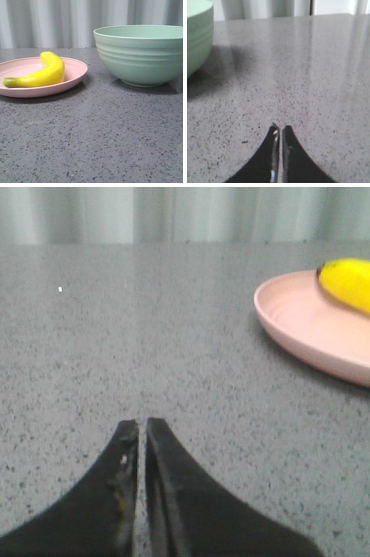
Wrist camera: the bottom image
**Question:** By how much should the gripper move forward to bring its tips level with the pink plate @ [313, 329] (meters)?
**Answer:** Approximately 0.214 m.

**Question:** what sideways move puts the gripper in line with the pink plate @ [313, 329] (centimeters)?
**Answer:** 15.1 cm right.

